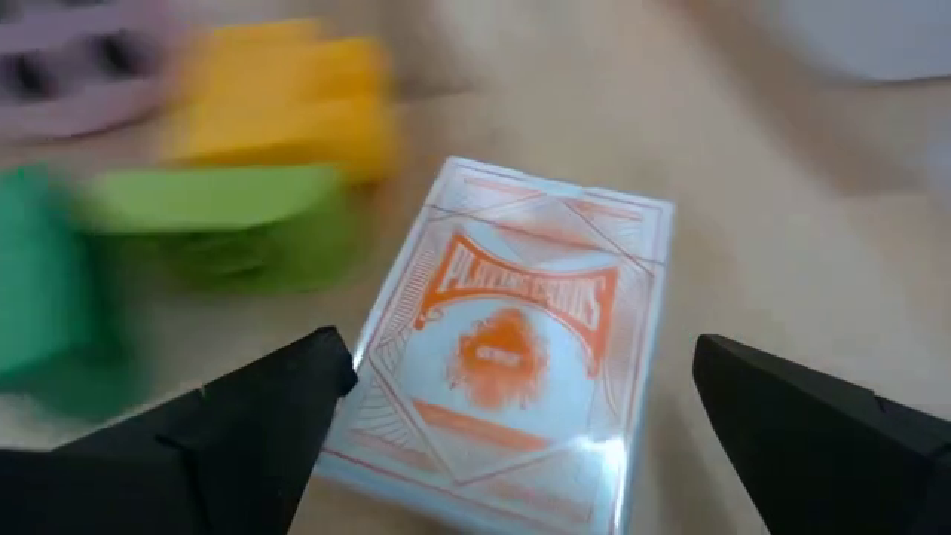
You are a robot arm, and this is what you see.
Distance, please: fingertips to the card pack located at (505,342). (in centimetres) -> It measures 0.5 cm.
